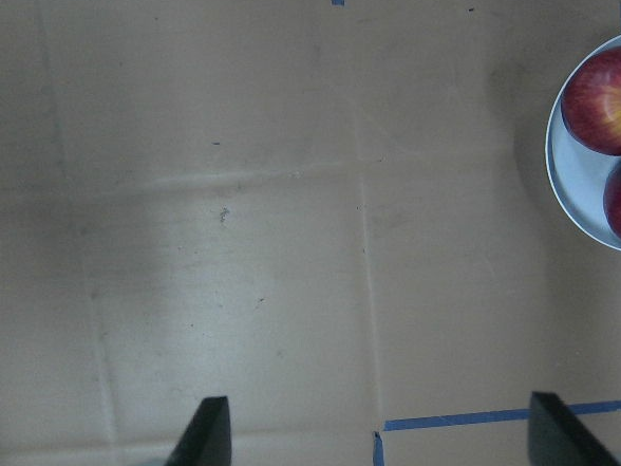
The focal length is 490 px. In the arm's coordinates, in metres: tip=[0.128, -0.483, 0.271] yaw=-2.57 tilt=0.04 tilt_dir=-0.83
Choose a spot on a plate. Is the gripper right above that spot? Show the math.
Plate: at (578, 170)
Going straight down, the gripper lands at: (359, 277)
Gap right in the picture ≈ 0.184 m
Gap up in the picture ≈ 0.088 m
Picture right, in the arm's axes = (cos(yaw), sin(yaw)) = (cos(-2.57), sin(-2.57)) = (-0.841, -0.541)
Picture up, in the arm's axes = (-sin(yaw), cos(yaw)) = (0.541, -0.841)
Move = gap right * picture right + gap up * picture up = 0.184 * (-0.841, -0.541) + 0.088 * (0.541, -0.841) = (-0.107, -0.174) m
New position = tip + move = (0.128, -0.483) + (-0.107, -0.174) = (0.021, -0.657) m
Length of the move = sqrt((-0.107)^2 + (-0.174)^2) = 0.204 m
Lined up (within 0.02 m)? 0.204 >= 0.02, so no
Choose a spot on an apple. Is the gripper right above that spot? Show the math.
Apple: at (618, 99)
Going straight down, the gripper lands at: (359, 277)
Gap right in the picture ≈ 0.182 m
Gap up in the picture ≈ 0.133 m
Picture right, in the arm's axes = (cos(yaw), sin(yaw)) = (cos(-2.57), sin(-2.57)) = (-0.841, -0.541)
Picture up, in the arm's axes = (-sin(yaw), cos(yaw)) = (0.541, -0.841)
Move = gap right * picture right + gap up * picture up = 0.182 * (-0.841, -0.541) + 0.133 * (0.541, -0.841) = (-0.081, -0.210) m
New position = tip + move = (0.128, -0.483) + (-0.081, -0.210) = (0.047, -0.693) m
Length of the move = sqrt((-0.081)^2 + (-0.210)^2) = 0.225 m
Lined up (within 0.02 m)? 0.225 >= 0.02, so no
